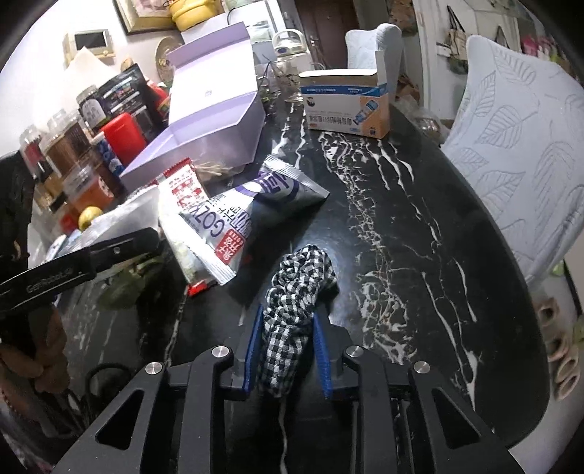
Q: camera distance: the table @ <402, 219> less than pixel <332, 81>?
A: yep
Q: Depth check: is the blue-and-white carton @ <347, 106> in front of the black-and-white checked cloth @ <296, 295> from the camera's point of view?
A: nope
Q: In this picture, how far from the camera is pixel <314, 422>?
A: It's roughly 9.1 centimeters from the lens.
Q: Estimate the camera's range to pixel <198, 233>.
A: Looks like 14.2 centimeters.
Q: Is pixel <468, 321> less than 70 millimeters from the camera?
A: nope
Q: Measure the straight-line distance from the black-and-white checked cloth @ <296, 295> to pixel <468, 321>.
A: About 10.9 centimeters, straight-line.
